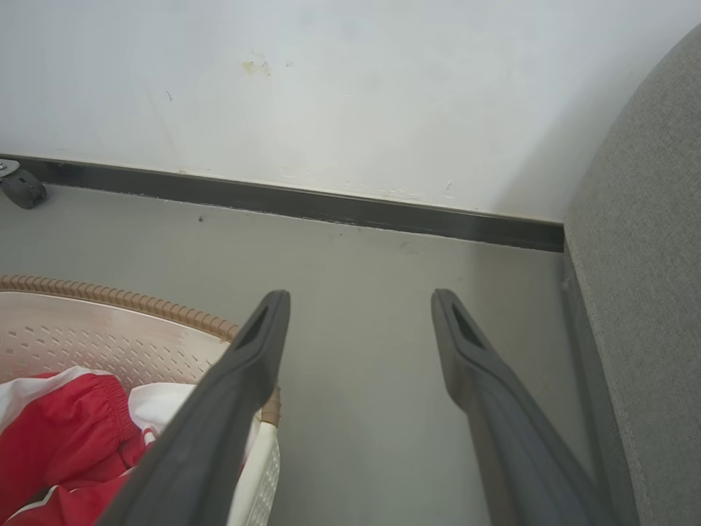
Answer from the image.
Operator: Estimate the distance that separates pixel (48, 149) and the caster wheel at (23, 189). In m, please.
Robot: ~0.073 m
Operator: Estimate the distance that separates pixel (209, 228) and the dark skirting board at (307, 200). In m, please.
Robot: ~0.146 m
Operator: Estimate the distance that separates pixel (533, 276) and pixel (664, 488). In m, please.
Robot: ~0.296 m
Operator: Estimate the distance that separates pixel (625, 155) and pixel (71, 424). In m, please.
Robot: ~0.473 m
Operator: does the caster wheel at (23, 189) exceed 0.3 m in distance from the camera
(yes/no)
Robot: Yes
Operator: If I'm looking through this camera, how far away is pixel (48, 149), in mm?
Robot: ~584 mm
